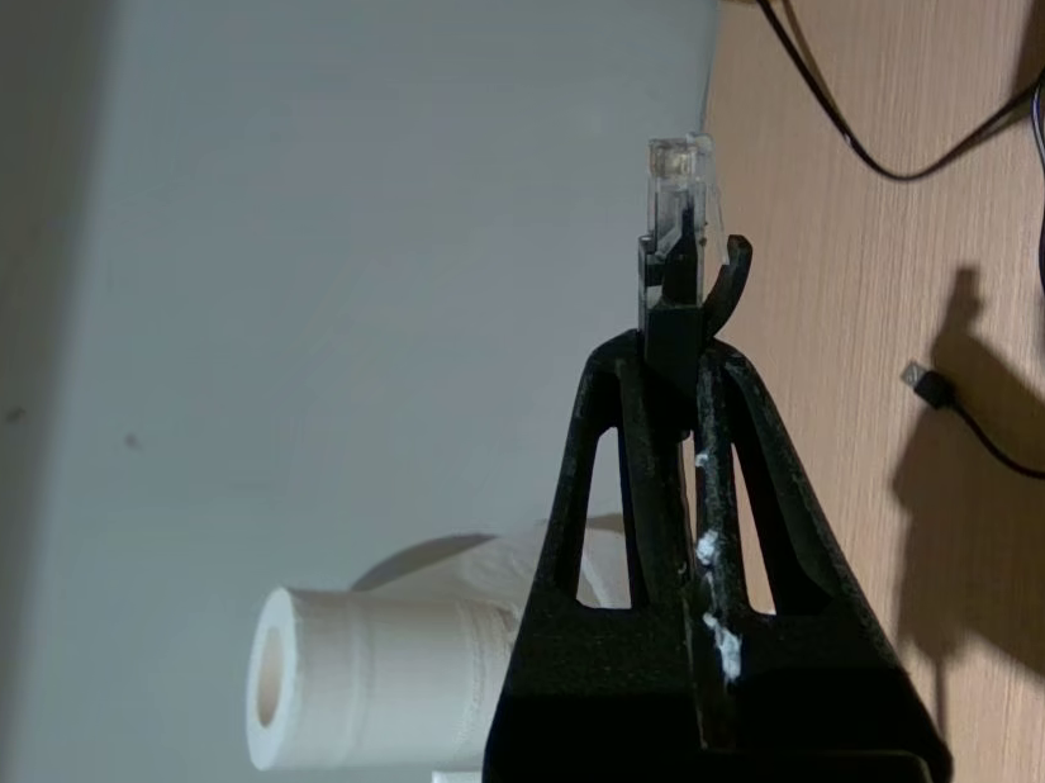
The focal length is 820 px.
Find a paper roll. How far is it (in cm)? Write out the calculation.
Position in the image: (376, 669)
Edges: (375, 762), (385, 598)
Size in pixels = sqrt((385 - 375)^2 + (762 - 598)^2) = 164 px
Actual size: about 6.8 cm
Depth = focal length * actual size / size in pixels = 820 * 6.8 / 164 = 34.0 cm
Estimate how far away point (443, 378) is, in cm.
47.2
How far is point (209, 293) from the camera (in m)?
0.396
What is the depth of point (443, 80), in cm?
47.0
